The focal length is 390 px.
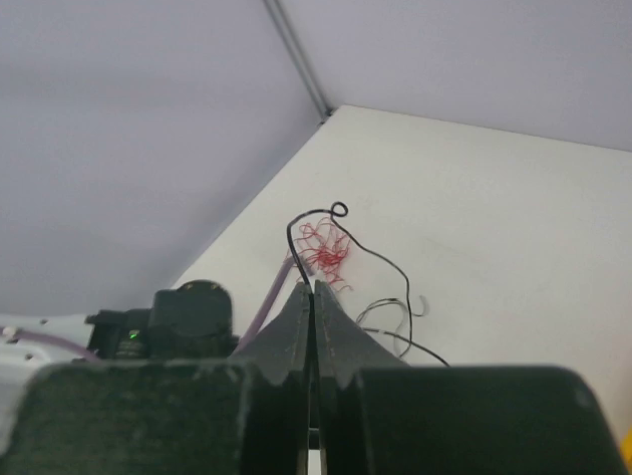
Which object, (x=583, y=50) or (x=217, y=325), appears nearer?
(x=217, y=325)

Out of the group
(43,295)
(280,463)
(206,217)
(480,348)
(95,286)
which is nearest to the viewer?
(280,463)

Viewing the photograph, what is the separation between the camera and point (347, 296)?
2.031 ft

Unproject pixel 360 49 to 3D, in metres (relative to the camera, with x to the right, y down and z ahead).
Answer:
(0.088, -0.368, 0.769)

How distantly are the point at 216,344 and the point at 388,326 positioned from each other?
1.006 ft

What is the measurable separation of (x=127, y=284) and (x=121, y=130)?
0.321 metres

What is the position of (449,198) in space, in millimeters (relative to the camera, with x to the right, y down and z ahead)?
(222, -65, 649)

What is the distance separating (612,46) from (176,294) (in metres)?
0.579

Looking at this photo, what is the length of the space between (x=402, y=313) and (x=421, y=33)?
0.458 m

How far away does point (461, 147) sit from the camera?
70.8 cm

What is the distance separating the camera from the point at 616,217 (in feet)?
1.686

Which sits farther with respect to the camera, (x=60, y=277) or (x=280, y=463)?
(x=60, y=277)

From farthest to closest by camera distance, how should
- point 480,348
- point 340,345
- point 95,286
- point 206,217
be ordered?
point 206,217
point 95,286
point 480,348
point 340,345

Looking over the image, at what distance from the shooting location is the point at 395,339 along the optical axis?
1.777ft

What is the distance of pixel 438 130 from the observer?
0.760 metres

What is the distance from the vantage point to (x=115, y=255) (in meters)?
0.791

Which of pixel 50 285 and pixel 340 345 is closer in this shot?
pixel 340 345

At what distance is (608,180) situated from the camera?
1.804ft

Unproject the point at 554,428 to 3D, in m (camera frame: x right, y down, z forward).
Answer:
(0.019, 0.015, 0.030)

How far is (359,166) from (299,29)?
330mm

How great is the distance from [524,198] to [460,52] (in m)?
0.253

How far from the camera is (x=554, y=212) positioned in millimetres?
555

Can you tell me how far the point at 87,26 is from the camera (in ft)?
2.063
